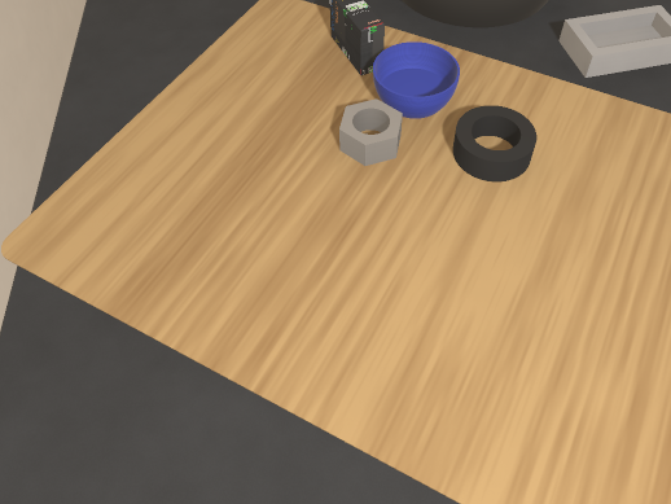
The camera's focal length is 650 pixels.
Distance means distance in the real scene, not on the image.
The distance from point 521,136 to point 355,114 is 109 millimetres.
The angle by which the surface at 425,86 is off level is 0 deg.
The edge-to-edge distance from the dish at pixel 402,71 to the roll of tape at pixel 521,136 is 18 millimetres.
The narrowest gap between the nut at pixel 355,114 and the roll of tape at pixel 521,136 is 36 millimetres.
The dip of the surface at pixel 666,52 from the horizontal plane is 90 deg.
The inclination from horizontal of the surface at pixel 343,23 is 90 deg.
